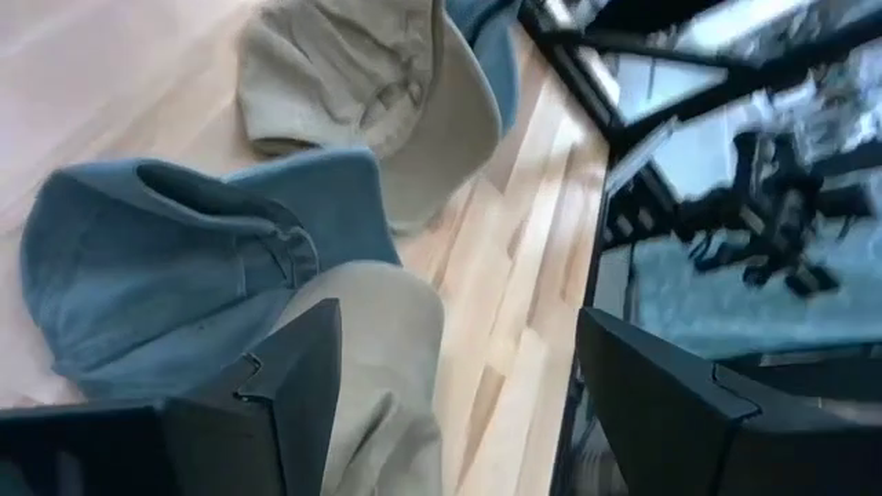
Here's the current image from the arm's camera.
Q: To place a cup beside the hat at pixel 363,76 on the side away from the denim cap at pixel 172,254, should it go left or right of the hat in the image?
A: right
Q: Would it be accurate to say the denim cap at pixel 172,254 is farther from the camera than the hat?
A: no
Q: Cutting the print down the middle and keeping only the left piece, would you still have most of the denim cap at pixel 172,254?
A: yes
